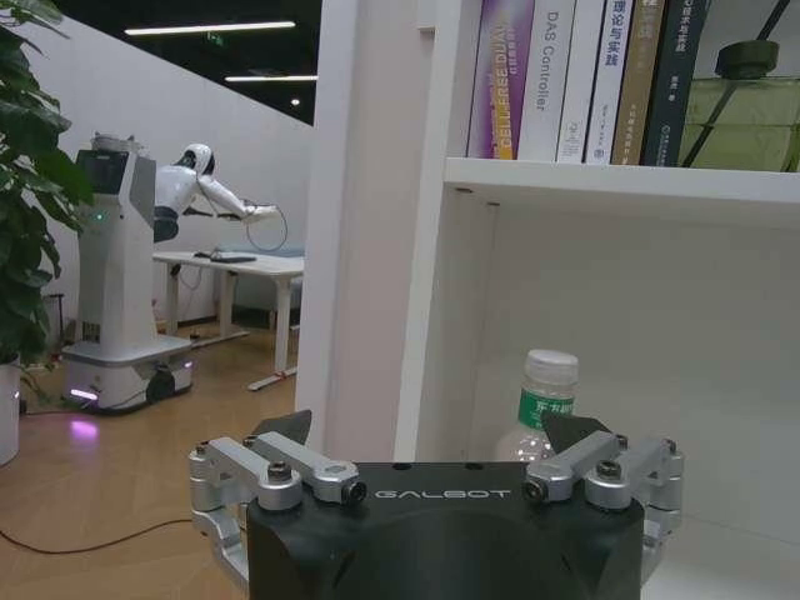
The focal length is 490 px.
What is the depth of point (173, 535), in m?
1.558
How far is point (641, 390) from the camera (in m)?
0.550
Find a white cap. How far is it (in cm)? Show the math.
Location: (551, 368)
Endpoints: (525, 365), (577, 369)
Size in the image = sqrt((577 - 525)^2 + (369 - 365)^2) = 52 px
Physical size: about 3.9 cm
Distance = focal length * physical size / size in the image = 490 * 3.9 / 52 = 36.8 cm
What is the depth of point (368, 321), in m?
0.674
